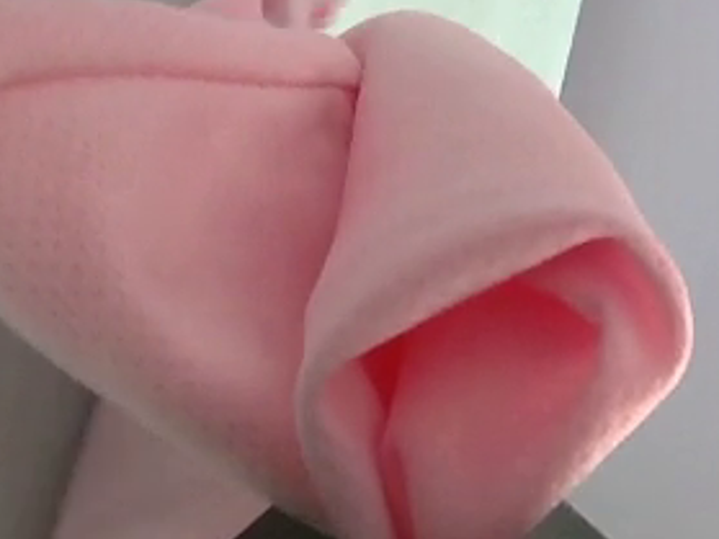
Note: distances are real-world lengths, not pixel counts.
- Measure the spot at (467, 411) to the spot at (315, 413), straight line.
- About 0.016 m
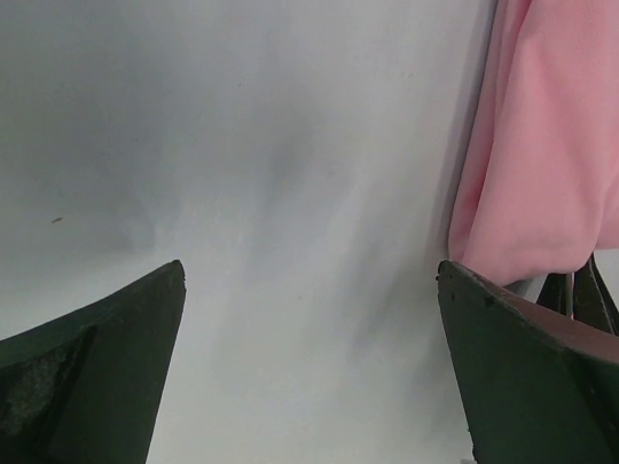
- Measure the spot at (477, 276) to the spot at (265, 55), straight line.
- About 0.100 m
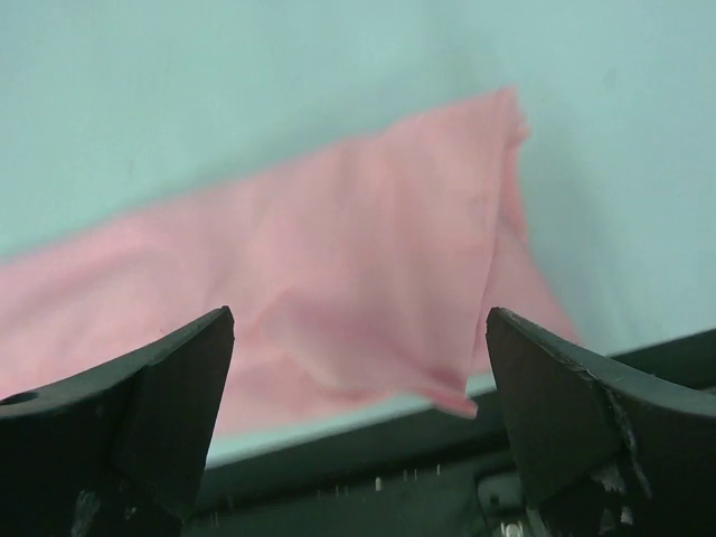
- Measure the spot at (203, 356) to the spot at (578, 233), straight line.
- About 0.254 m
